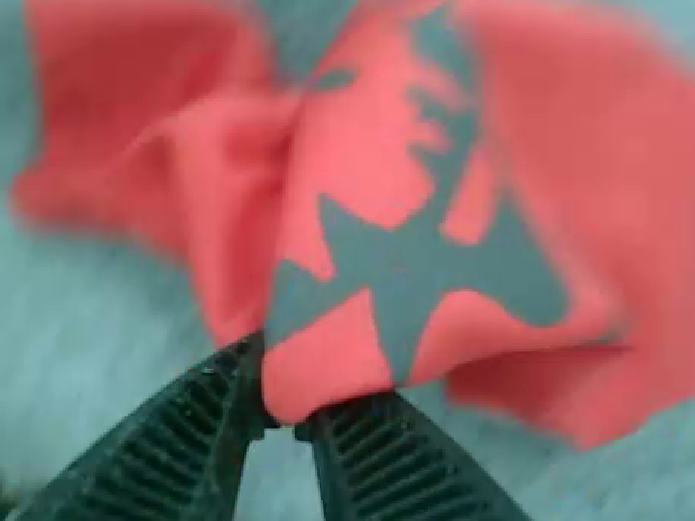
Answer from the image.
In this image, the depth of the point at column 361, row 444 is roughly 103 mm.
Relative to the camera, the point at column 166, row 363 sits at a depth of 233 mm.
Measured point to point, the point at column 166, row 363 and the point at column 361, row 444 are 146 mm apart.
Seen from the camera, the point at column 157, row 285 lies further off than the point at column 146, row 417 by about 125 mm.
